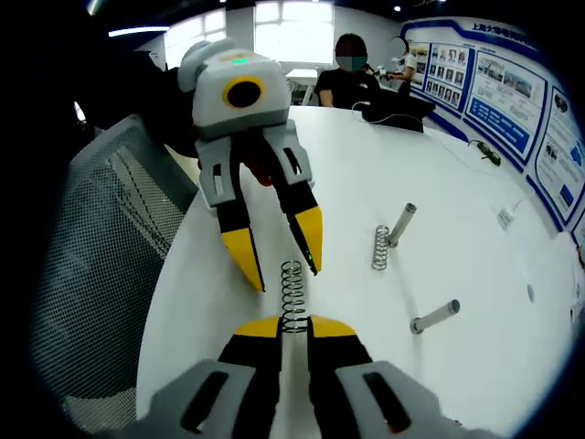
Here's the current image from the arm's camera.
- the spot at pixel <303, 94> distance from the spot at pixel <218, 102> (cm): 224.2
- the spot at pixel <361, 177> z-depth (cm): 28.6
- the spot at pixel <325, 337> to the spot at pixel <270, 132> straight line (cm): 15.1
